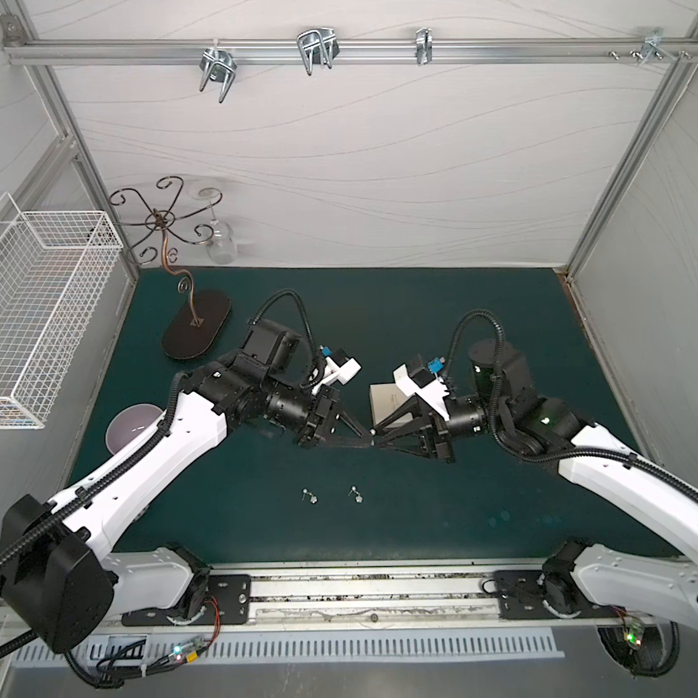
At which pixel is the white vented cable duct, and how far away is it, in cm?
(99, 649), 70.9 cm
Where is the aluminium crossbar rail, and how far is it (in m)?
(15, 51), 0.783 m
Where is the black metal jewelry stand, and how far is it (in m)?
(185, 340), 1.073 m
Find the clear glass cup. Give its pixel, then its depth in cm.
(220, 243), 104.1 cm
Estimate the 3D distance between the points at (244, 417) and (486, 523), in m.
0.53
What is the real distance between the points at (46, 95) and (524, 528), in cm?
119.5
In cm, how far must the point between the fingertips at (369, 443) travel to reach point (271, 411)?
14.7
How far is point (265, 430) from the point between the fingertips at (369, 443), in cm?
15.0
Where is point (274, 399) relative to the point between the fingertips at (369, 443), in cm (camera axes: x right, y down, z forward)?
-13.1, -6.8, -3.0
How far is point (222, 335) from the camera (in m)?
1.10
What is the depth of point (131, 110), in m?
0.93
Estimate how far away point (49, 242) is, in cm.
82.1
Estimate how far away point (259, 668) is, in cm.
69.4
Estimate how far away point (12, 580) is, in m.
0.42
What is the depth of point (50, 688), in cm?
68.0
